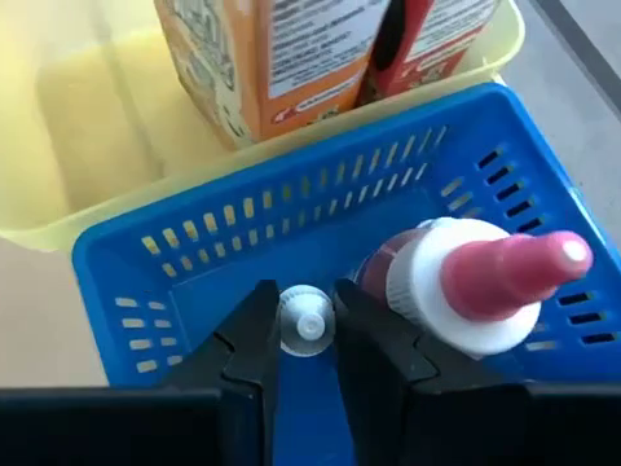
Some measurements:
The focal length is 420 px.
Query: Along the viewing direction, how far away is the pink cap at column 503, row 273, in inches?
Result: 2.6in
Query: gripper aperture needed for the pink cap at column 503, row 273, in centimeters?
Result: 1.1cm
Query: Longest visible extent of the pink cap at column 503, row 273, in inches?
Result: 0.9in
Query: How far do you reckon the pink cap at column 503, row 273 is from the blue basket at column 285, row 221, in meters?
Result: 0.105m
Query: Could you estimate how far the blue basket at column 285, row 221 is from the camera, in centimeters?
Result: 16.5cm
